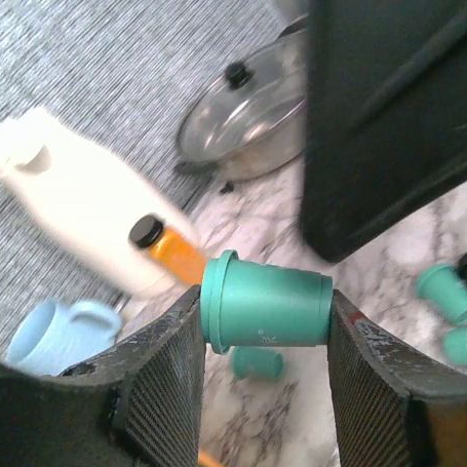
### Suppose two grippers wait at opposite side edges of the image. Which one, left or right, has the longer reach to the blue mug @ (x=61, y=334)?
right

### Trimming the image upward from its lower edge, which of the blue mug @ (x=61, y=334) or the orange bottle @ (x=165, y=245) is the last to be trimmed off?
the orange bottle

### Suppose the arm on whichever side of the frame is closer handles the blue mug @ (x=61, y=334). Is that the left-side arm?
yes

